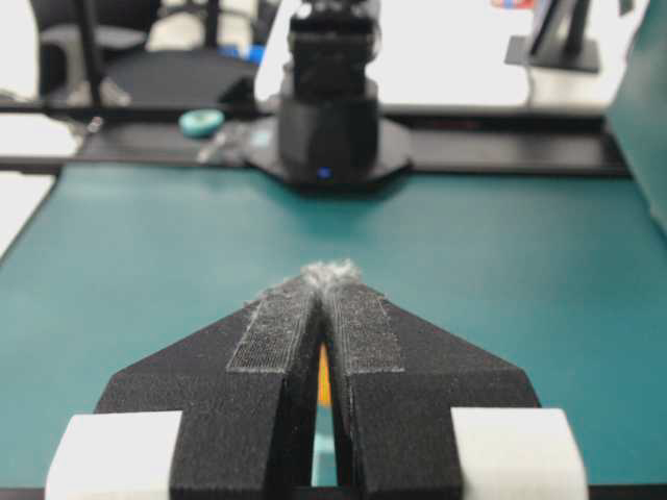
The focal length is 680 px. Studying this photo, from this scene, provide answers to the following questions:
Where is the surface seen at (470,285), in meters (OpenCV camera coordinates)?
(0.128, 0.024, 0.613)

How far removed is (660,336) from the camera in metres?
0.559

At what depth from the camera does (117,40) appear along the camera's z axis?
1.363 m

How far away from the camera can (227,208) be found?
28.18 inches

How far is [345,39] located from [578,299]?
0.318 metres

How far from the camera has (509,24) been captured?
132.0 cm

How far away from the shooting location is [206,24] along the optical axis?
171.2 centimetres

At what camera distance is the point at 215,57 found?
4.808 feet

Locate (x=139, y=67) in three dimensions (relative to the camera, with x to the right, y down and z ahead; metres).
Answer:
(-0.386, -0.391, 1.374)

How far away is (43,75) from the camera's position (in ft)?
4.777

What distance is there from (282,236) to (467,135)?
324mm

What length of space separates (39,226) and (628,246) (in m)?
0.588

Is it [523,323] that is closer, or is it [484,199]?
[523,323]

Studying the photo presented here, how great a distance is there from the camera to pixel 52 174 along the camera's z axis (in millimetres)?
784

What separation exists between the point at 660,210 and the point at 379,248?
0.937 ft

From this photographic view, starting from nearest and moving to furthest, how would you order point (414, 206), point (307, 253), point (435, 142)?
point (307, 253) → point (414, 206) → point (435, 142)

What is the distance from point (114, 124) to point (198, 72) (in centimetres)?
52.0

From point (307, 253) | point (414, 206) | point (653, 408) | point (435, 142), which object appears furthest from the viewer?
point (435, 142)

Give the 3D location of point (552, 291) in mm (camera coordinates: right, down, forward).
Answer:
(201, 29, 610)

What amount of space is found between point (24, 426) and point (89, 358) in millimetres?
72

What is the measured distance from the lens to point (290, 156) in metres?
0.763

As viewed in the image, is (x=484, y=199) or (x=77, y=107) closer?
(x=484, y=199)

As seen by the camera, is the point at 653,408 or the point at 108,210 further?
the point at 108,210
